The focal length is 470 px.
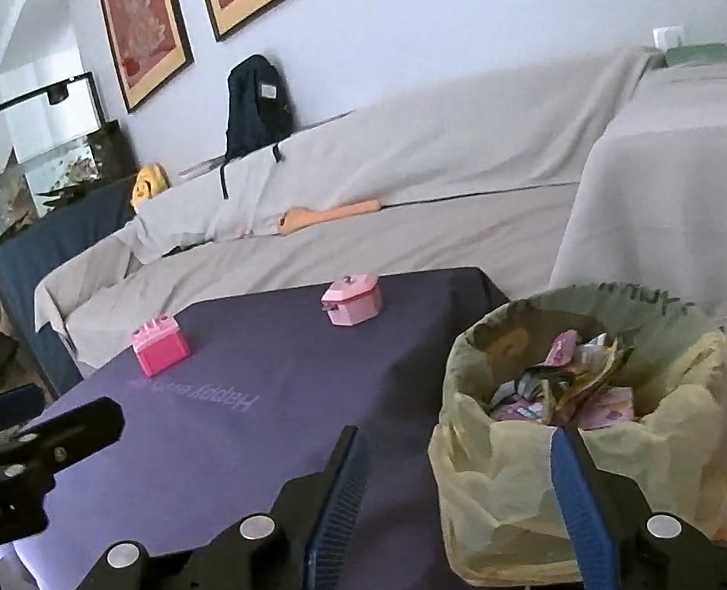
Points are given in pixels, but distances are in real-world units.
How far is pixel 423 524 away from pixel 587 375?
0.157 metres

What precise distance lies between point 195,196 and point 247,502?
5.712 ft

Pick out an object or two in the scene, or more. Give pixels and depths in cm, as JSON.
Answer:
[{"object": "bin", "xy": [518, 478], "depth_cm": 24.1}, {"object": "wrappers", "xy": [564, 387], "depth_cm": 30.4}]

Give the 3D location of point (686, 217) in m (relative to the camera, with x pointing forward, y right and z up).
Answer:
(0.345, 0.282, 0.075)

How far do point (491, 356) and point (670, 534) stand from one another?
0.346 m

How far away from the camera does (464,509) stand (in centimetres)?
25.4

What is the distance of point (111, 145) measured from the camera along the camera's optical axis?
92.05 inches

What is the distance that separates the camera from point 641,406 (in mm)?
317

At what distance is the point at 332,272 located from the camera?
85.7 centimetres

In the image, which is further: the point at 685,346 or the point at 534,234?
the point at 534,234

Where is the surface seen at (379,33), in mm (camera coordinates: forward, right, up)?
(1326, 16, 819)

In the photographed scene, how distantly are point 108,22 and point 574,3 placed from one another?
2.422 meters

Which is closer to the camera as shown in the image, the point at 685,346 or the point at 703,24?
the point at 685,346

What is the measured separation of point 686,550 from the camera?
5.8 centimetres

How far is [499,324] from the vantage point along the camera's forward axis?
0.418m

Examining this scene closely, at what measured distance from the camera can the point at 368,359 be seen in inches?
16.91

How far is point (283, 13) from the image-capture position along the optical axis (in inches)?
58.28

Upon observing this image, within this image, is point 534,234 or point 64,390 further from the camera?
point 64,390
